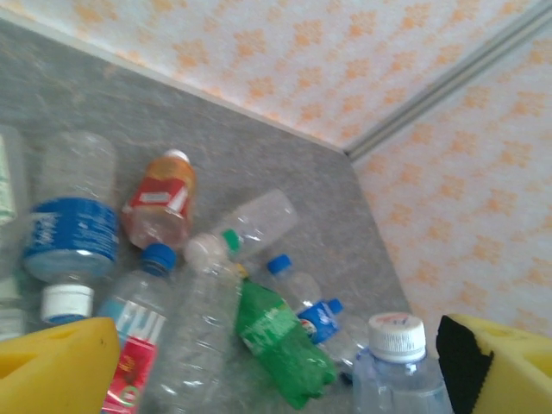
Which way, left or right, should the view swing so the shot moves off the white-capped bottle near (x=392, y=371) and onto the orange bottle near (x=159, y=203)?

Left.

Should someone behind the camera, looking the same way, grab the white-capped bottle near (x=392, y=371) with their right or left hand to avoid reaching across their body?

Right.

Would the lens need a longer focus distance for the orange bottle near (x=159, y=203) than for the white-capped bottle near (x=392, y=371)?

Yes.

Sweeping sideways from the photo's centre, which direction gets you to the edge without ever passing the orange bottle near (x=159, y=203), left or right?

Right.

